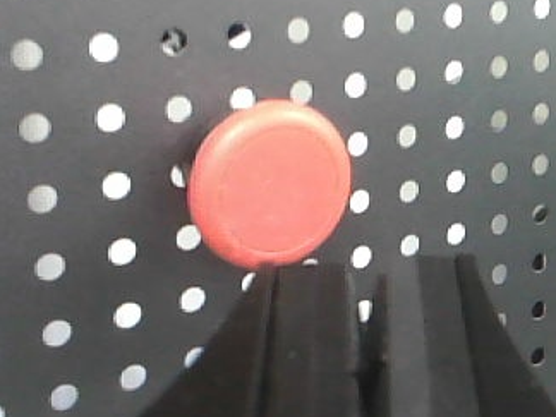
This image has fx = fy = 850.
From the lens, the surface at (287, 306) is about 0.105 metres away.
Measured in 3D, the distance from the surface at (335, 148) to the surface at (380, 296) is 0.083 metres.
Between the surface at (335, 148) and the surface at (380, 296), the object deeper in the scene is the surface at (335, 148).
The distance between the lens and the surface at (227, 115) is 0.200 metres.
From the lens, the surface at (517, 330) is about 0.267 metres away.
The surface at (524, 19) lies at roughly 0.231 metres from the camera.
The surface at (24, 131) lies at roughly 0.183 metres from the camera.
